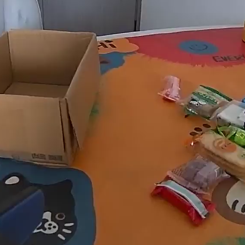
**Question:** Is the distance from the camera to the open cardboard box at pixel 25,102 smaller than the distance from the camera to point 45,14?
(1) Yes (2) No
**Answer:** 1

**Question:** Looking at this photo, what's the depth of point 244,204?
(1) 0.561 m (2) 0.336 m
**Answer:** 2

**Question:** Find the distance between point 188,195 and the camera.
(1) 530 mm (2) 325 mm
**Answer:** 2

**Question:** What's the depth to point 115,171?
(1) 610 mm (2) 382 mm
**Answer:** 2

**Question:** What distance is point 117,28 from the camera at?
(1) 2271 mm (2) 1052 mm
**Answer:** 1

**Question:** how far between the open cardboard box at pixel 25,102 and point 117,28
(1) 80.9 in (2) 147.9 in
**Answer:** 1

